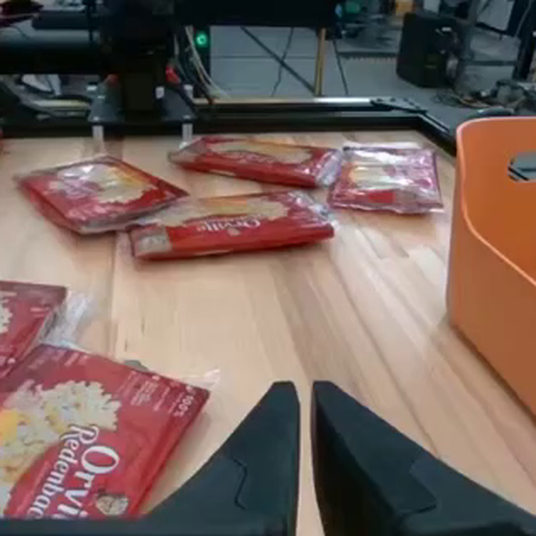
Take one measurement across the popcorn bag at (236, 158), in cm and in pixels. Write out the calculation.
Actual span ≈ 17.6 cm
Endpoints: (175, 151), (336, 170)
Apparent span = √((336 - 175)² + (170 - 151)²) = 162 px
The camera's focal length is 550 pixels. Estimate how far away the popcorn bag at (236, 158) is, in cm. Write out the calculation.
Distance from the camera = focal length · actual span / apparent span = 550 · 17.6 / 162 = 59.8 cm
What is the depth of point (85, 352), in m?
0.302
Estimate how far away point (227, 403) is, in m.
0.292
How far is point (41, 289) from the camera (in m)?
0.352
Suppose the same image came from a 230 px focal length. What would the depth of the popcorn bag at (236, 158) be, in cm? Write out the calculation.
Distance from the camera = focal length · actual span / apparent span = 230 · 17.6 / 162 = 25.0 cm
